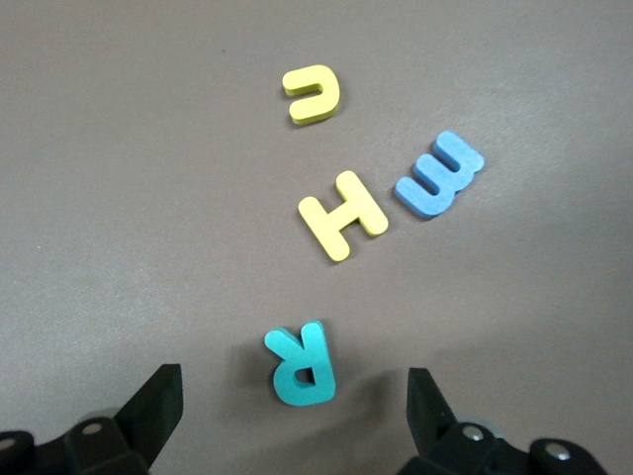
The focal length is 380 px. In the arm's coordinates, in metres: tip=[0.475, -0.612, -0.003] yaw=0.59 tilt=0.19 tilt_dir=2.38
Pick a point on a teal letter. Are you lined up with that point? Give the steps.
Teal letter: pixel (311, 355)
Spot straight below the gripper: (295, 386)
Gap right in the picture ≈ 0.007 m
Gap up in the picture ≈ 0.014 m
Picture right, in the arm's axes = (cos(yaw), sin(yaw)) = (cos(0.59), sin(0.59)) = (0.831, 0.556)
Picture up, in the arm's axes = (-sin(yaw), cos(yaw)) = (-0.556, 0.831)
Move = gap right × picture right + gap up × picture up = 0.007 × (0.831, 0.556) + 0.014 × (-0.556, 0.831) = (-0.002, 0.016) m
Goal = tip + move = (0.475, -0.612) + (-0.002, 0.016) = (0.473, -0.596) m
Distance to move = √((-0.002)² + 0.016²) = 0.016 m
Lined up (within 0.02 m)? 0.016 < 0.02, so yes
